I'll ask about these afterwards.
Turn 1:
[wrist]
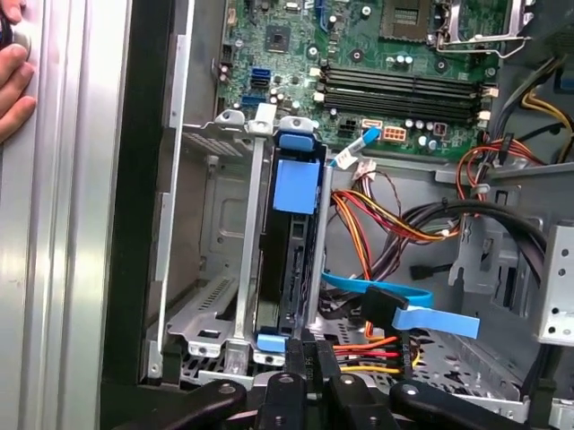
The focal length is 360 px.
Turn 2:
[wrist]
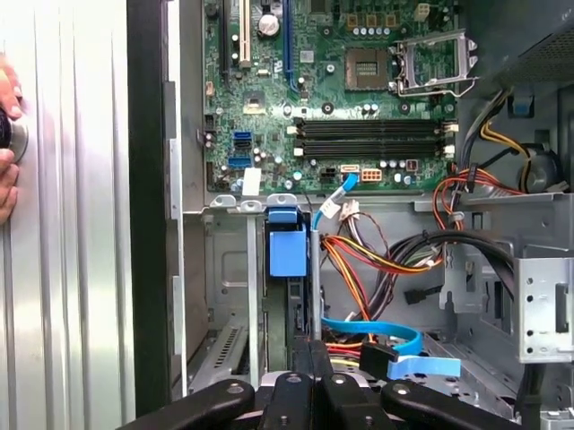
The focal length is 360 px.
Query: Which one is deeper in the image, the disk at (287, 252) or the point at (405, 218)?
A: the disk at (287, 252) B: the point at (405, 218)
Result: B
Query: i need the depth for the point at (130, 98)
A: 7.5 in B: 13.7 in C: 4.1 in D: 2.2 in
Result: A
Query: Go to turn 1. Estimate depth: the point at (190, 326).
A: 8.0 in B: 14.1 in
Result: A
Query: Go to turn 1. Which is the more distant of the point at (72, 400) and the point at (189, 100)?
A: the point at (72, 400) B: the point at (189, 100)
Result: A
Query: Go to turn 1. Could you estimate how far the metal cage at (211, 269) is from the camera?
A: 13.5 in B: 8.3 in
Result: A
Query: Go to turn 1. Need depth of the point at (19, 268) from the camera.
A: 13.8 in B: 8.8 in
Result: A
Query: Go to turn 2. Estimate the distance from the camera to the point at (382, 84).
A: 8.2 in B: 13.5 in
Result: B
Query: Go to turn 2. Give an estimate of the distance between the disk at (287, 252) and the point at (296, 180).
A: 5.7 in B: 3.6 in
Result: A
